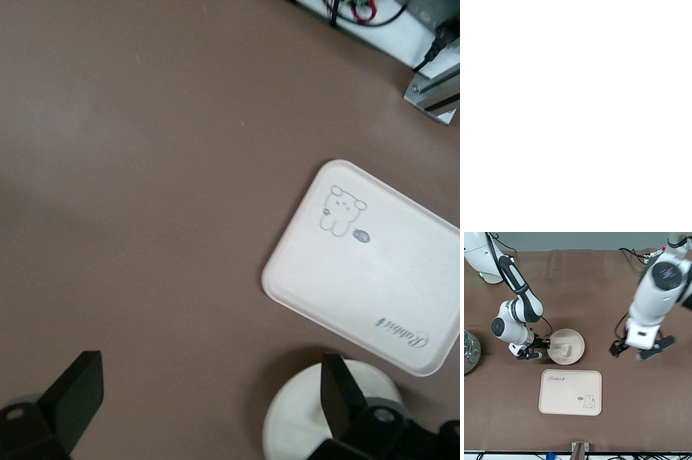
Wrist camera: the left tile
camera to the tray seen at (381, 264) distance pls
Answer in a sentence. Along the camera's viewing axis, the tray seen at (381, 264) is 0.54 meters out.
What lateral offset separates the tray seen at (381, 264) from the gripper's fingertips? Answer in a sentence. Centering the tool tip on the tray seen at (381, 264) calls for a sideways translation of 0.22 meters to the right.
